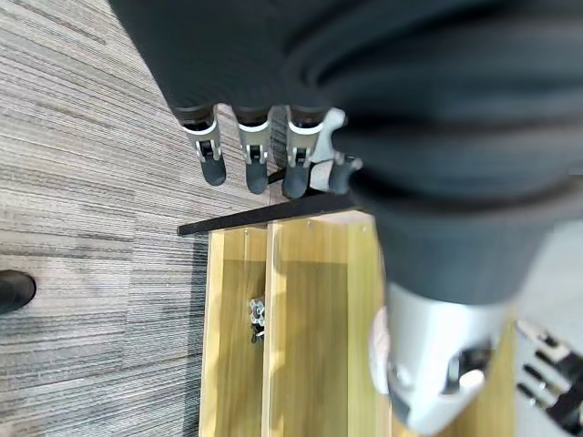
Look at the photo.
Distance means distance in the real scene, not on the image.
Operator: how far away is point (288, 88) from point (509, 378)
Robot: 50.3cm
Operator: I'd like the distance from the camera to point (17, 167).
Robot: It's roughly 43.5cm from the lens.
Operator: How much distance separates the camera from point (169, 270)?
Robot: Close to 58.3cm.
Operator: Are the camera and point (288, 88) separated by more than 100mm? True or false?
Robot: false
